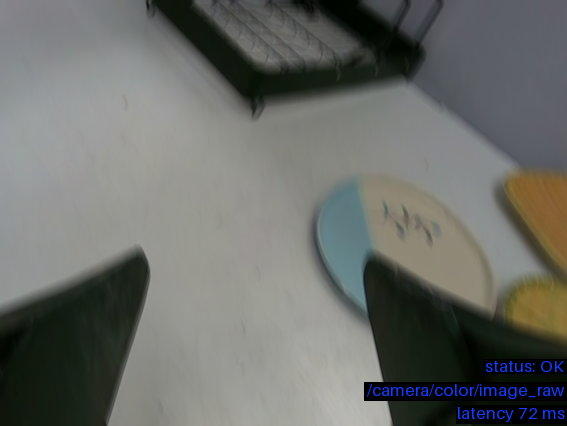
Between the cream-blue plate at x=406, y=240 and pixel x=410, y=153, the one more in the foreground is the cream-blue plate at x=406, y=240.
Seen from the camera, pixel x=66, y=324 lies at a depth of 9 cm.
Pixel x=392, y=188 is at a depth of 49 cm.
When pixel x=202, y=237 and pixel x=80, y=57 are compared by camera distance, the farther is pixel x=80, y=57.
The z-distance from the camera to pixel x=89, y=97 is 45 cm.
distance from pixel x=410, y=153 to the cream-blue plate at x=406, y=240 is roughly 18 cm
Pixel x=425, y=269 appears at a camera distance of 42 cm.
